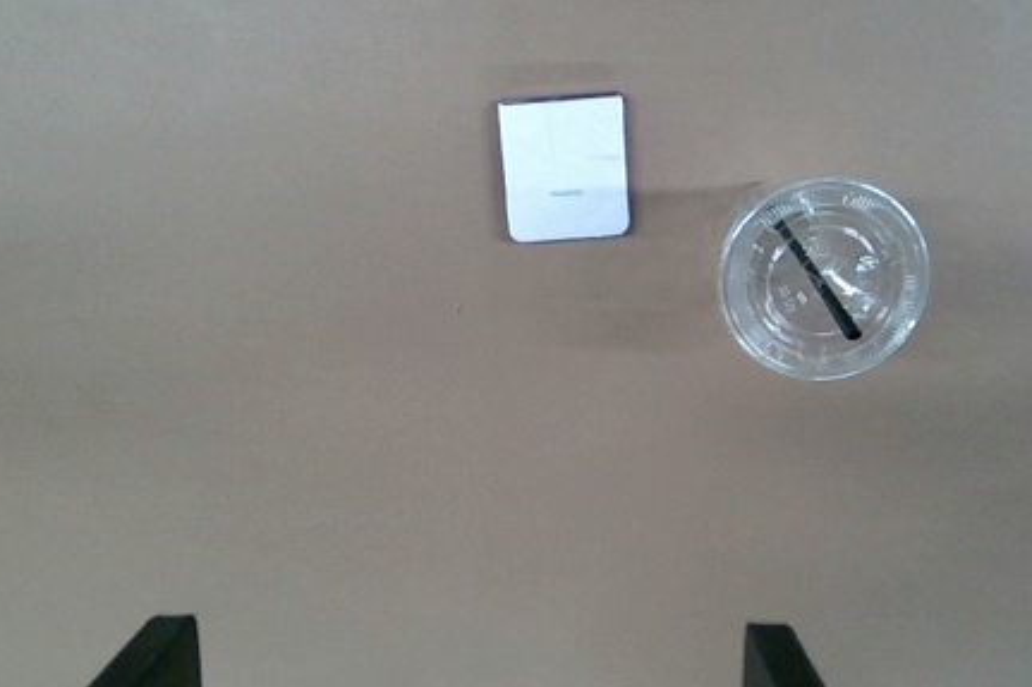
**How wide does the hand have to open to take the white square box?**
74mm

